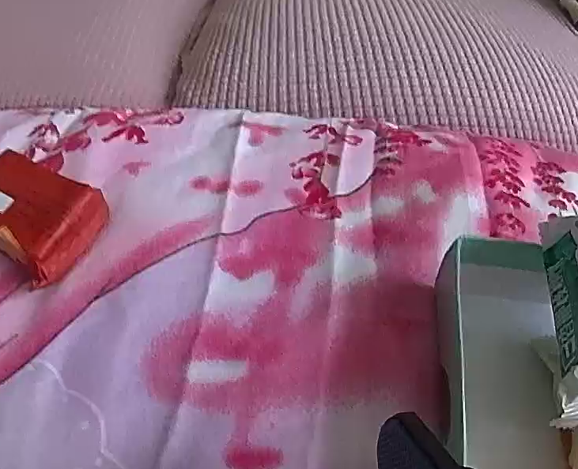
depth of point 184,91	34 cm
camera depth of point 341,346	17 cm
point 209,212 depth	21 cm
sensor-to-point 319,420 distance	15 cm
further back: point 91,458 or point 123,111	point 123,111
